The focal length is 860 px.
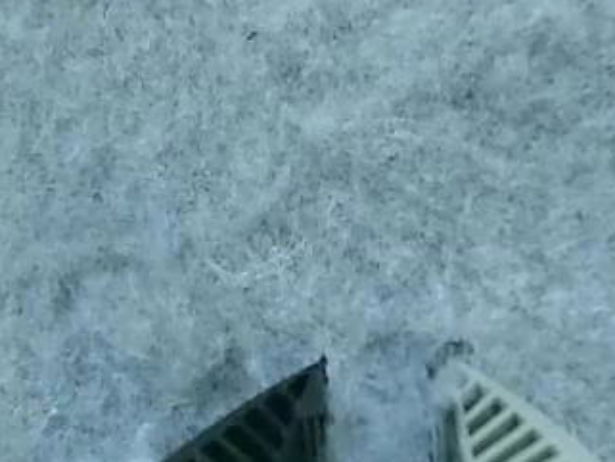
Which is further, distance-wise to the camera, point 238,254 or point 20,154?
point 20,154

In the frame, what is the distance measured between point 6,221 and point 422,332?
0.275 ft

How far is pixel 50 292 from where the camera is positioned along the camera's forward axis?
160mm

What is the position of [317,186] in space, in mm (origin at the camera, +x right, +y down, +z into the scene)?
(2, -7, 136)

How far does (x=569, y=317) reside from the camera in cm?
11.8

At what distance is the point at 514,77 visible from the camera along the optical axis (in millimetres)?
122

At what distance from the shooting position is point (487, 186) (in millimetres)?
124

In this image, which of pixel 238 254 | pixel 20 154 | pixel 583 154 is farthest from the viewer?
pixel 20 154

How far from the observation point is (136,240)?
0.496 feet

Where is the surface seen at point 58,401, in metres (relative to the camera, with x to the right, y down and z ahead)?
(-0.045, 0.031, 0.159)

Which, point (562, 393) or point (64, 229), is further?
point (64, 229)

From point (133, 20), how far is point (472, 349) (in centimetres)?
8.1

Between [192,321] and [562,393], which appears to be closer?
[562,393]

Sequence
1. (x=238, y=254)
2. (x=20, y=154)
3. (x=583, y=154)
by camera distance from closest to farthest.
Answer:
(x=583, y=154) < (x=238, y=254) < (x=20, y=154)

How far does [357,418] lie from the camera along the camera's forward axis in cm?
13.2

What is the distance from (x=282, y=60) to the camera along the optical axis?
0.140 metres

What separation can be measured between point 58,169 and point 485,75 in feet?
0.262

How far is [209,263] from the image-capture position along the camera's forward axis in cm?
14.5

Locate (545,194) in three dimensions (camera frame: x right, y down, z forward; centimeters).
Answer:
(3.3, -0.5, 12.0)

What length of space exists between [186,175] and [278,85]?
0.073 ft

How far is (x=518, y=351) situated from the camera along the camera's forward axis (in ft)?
0.397

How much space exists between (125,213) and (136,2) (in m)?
0.036

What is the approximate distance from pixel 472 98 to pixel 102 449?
0.088m
